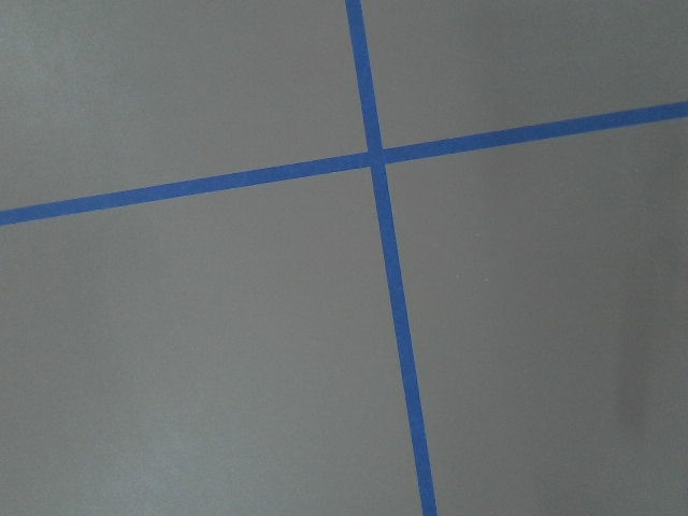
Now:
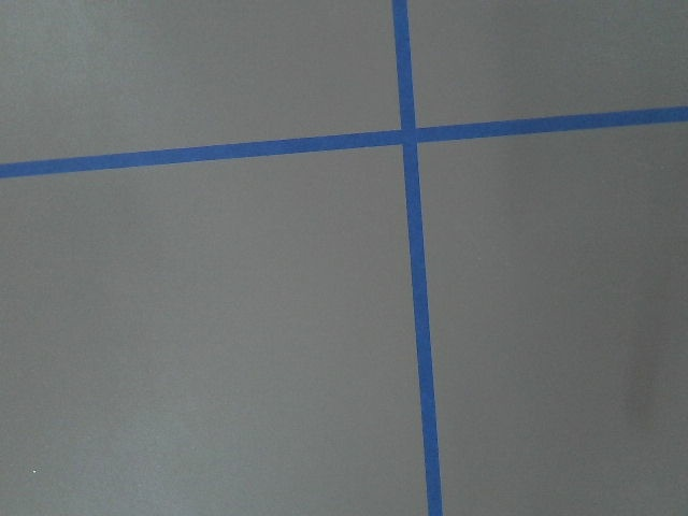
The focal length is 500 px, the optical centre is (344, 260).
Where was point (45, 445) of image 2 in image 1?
[40, 491]
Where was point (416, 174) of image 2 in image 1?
[387, 195]
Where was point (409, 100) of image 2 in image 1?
[373, 121]
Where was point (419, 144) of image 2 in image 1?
[387, 165]
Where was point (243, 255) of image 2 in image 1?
[219, 289]
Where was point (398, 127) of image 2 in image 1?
[364, 150]
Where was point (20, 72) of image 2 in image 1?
out of view
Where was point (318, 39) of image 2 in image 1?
[277, 65]
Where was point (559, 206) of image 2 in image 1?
[534, 217]
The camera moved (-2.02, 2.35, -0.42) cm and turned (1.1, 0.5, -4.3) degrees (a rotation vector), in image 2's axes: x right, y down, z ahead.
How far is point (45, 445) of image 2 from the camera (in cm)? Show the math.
In image 1: (40, 491)
Lens distortion: small
Corrected for the turn = (40, 491) rotated by (-1.1, -0.5, 4.3) degrees = (14, 480)
Disparity in y = 480 - 445 = 35 px
Pixels from centre = 480 - 260 = 220 px
Depth = (focal length * move down - pixels from centre * move ahead) / disparity = (500 * 2.35 - 220 * (-0.42)) / 35 = (1175 - (-92.4)) / 35 = 1267.4 / 35 = 36.2 cm
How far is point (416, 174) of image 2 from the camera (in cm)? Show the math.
In image 1: (387, 195)
Lens distortion: small
Corrected for the turn = (387, 195) rotated by (-1.1, -0.5, 4.3) degrees = (387, 208)
Disparity in y = 208 - 174 = 34 px
Pixels from centre = 208 - 260 = -52 px
Depth = (focal length * move down - pixels from centre * move ahead) / disparity = (500 * 2.35 - (-52) * (-0.42)) / 34 = (1175 - 21.84) / 34 = 1153.16 / 34 = 33.9 cm
